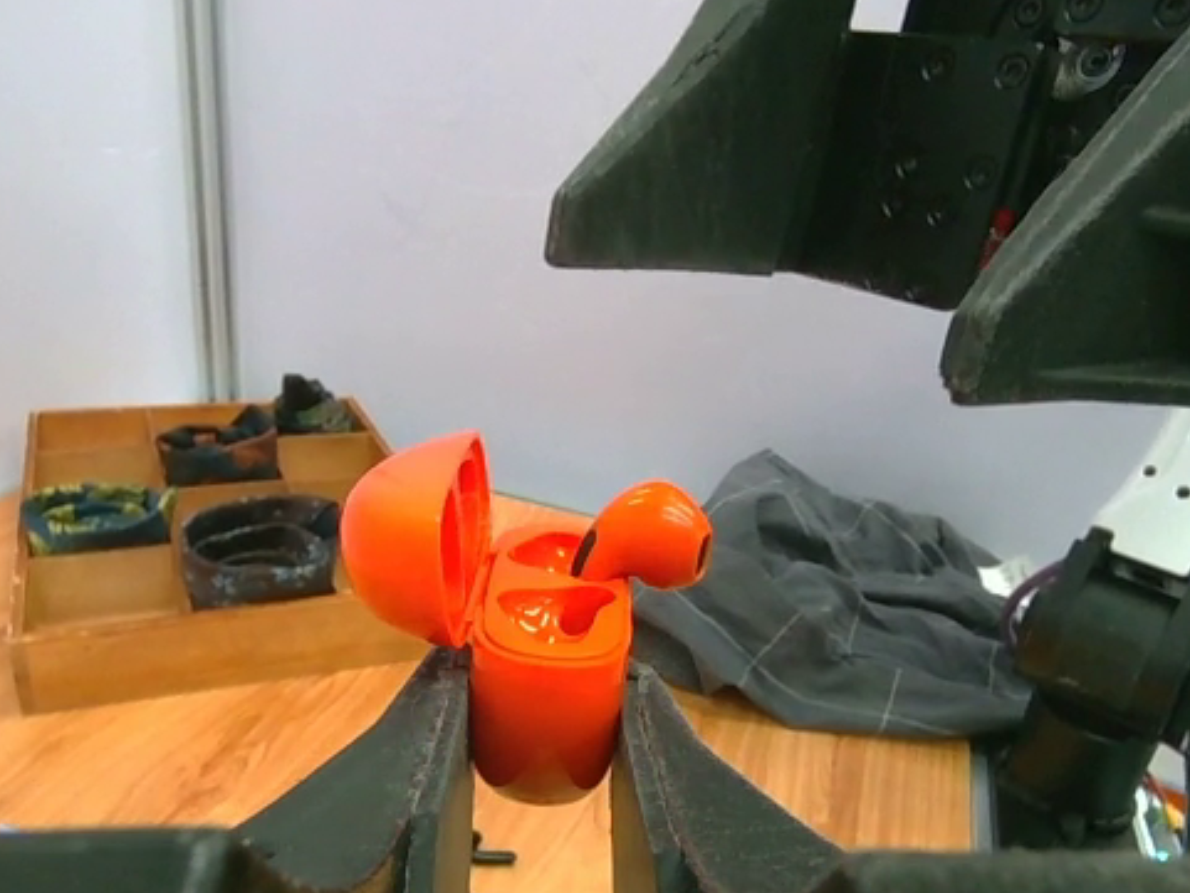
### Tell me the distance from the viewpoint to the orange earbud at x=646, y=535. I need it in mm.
130 mm

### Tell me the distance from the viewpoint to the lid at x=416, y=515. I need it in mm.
121 mm

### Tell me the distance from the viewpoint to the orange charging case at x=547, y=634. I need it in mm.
121 mm

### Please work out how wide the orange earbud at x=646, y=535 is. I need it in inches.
0.6 in

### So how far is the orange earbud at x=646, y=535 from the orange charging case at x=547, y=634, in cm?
2.1 cm

